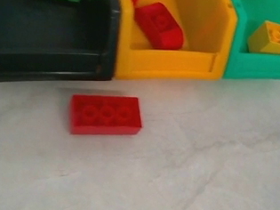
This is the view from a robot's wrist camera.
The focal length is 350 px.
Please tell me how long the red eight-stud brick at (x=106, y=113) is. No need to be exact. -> 7 centimetres
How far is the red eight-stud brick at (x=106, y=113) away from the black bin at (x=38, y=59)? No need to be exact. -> 8 centimetres
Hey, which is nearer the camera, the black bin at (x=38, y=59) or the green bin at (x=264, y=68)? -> The black bin
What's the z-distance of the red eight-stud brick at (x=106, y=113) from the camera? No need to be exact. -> 32 centimetres
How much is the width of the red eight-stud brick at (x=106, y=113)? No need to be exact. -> 4 centimetres
